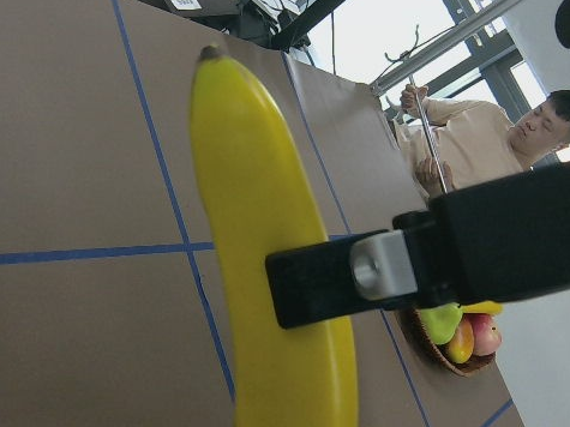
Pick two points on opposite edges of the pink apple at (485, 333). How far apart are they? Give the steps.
True size ~ 7.9 cm
Edge pixels: (481, 313), (489, 354)
Size in the image = sqrt((489 - 481)**2 + (354 - 313)**2) = 42 px
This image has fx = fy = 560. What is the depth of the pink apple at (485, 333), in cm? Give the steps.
Depth = focal length * true size / size in the image = 560 * 7.9 / 42 = 105.3 cm
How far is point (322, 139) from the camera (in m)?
1.086
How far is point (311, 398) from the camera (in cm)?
20.0
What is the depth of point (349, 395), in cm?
20.3
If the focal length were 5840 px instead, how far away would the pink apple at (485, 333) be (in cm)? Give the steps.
Depth = focal length * true size / size in the image = 5840 * 7.9 / 42 = 1098.5 cm
